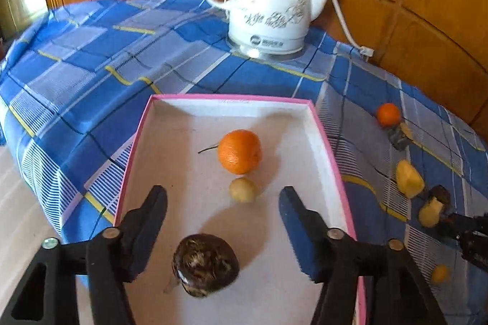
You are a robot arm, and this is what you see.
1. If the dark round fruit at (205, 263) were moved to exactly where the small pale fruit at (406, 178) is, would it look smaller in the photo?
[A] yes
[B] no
A
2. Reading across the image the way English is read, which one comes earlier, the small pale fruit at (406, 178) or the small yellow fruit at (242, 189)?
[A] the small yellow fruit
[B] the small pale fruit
A
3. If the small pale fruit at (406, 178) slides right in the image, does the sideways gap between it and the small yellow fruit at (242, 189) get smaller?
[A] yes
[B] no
B
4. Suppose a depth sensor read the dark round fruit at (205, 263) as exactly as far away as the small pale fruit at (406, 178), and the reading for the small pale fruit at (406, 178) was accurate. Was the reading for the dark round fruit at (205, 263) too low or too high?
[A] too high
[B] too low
A
